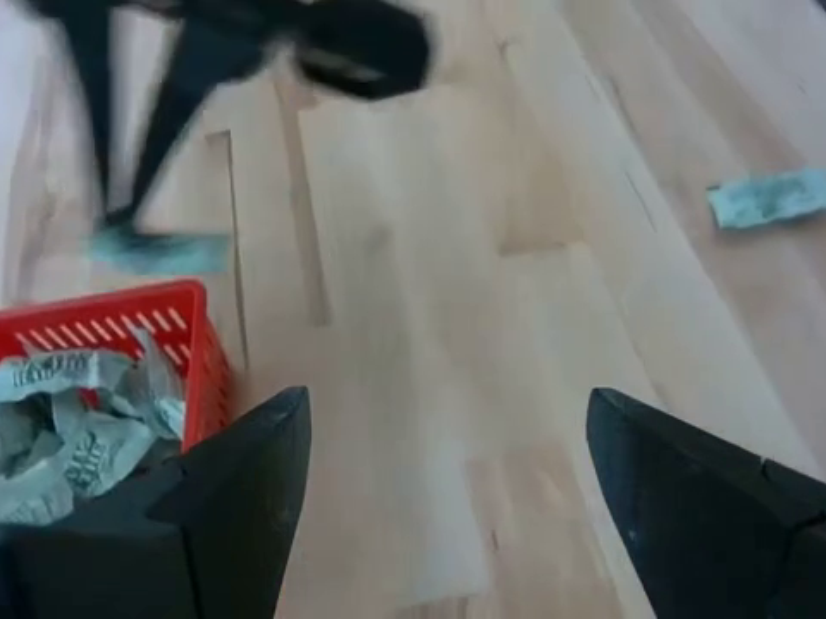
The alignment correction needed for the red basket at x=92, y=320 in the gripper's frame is 142 millimetres left and 28 millimetres down.
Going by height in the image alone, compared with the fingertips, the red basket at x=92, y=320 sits higher.
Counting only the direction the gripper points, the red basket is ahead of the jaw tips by 123 millimetres.
